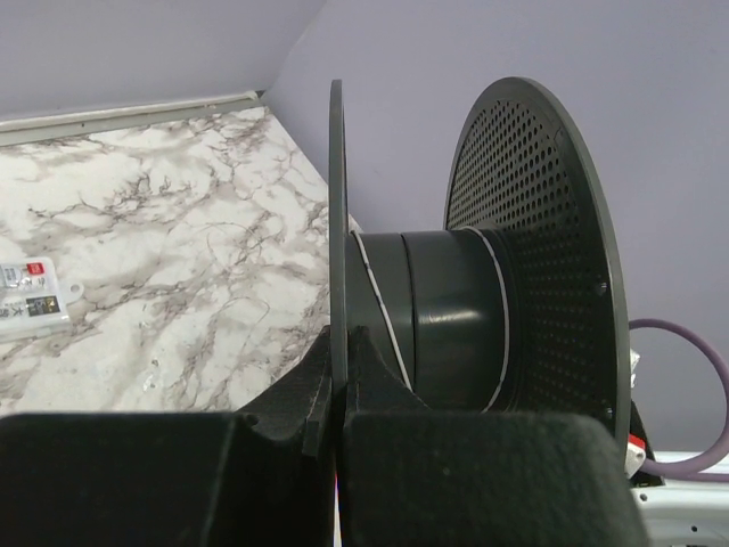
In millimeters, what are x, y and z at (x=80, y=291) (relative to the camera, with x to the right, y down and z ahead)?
(-295, 12, 452)

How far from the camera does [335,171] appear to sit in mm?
115

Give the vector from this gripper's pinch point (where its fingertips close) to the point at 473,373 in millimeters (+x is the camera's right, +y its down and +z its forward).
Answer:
(46, 16, 17)

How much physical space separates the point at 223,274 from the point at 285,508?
56.6cm

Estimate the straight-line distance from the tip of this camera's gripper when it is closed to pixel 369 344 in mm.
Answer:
28

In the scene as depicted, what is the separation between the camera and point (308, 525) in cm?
6.5

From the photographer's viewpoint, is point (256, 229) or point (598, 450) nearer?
point (598, 450)

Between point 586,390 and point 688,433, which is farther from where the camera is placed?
point 688,433

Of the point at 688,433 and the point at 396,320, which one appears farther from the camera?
the point at 688,433

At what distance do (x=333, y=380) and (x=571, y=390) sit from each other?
7.8cm

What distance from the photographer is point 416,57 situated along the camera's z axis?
0.71 meters

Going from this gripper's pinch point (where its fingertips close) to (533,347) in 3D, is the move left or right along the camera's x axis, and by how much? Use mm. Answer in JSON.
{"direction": "right", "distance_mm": 64}

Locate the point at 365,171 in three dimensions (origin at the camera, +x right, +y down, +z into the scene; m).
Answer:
(-0.006, -0.201, 0.835)

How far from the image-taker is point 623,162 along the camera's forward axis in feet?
2.08

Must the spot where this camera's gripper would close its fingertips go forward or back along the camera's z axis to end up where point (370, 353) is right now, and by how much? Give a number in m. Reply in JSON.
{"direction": "back", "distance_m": 0.036}

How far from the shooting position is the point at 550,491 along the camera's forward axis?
0.03 m

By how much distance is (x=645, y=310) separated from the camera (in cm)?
69.7

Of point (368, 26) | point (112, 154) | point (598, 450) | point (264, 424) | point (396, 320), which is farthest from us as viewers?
point (368, 26)

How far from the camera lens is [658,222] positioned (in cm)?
64.1

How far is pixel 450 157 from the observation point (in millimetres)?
749

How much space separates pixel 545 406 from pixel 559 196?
0.07 metres

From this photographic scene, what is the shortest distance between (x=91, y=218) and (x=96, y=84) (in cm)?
18.3

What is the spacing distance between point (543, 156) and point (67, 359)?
0.46 meters

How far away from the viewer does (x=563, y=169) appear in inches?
5.22

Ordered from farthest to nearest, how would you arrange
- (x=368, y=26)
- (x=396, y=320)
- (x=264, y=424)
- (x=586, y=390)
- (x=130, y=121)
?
(x=368, y=26) → (x=130, y=121) → (x=396, y=320) → (x=586, y=390) → (x=264, y=424)

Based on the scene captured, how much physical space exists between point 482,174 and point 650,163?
0.55 metres

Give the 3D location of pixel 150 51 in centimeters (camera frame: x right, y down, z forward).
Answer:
(-28.0, -29.2, 56.9)
